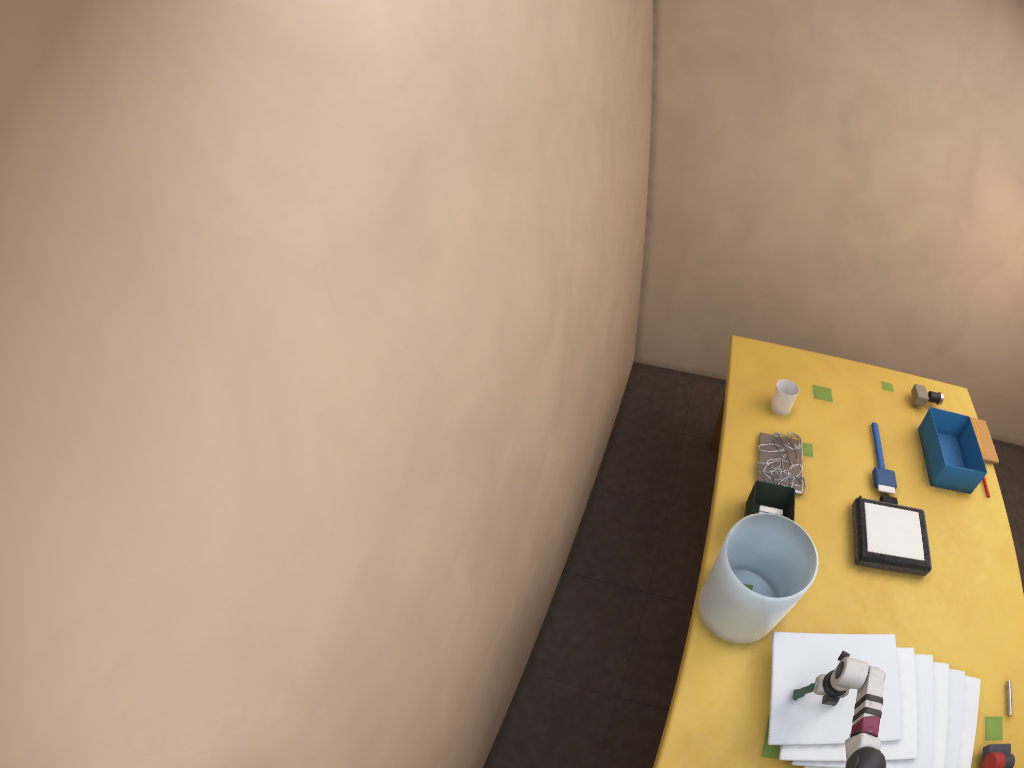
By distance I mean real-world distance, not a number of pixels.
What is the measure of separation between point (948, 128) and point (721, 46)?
3.849 feet

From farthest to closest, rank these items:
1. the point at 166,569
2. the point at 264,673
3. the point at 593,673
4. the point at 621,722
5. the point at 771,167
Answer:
the point at 771,167 > the point at 593,673 > the point at 621,722 > the point at 264,673 > the point at 166,569

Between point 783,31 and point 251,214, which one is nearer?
point 251,214

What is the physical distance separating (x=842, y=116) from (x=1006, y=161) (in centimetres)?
93.3

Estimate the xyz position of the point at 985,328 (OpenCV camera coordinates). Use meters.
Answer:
(2.702, -0.317, 2.135)

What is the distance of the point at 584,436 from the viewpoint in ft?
6.640

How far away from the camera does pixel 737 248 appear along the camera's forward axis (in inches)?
100.44

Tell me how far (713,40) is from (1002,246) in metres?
1.851

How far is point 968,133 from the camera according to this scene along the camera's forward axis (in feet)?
5.296

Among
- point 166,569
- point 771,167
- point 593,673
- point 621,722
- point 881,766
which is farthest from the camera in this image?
point 771,167

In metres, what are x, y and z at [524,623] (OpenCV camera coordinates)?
(0.043, 0.830, 1.696)

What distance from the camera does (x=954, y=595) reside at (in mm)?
1210

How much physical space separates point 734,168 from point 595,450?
154.5 cm

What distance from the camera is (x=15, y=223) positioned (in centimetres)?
18.3

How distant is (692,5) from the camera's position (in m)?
1.837

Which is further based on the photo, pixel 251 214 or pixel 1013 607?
pixel 1013 607

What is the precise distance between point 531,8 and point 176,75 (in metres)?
0.703

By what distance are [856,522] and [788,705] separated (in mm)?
702

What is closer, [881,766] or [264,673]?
[264,673]

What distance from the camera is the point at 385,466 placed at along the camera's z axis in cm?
63.3

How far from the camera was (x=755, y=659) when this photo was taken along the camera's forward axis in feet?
3.992

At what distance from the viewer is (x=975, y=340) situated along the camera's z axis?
220.7cm

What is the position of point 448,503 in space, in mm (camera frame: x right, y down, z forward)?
(-105, 197, 850)
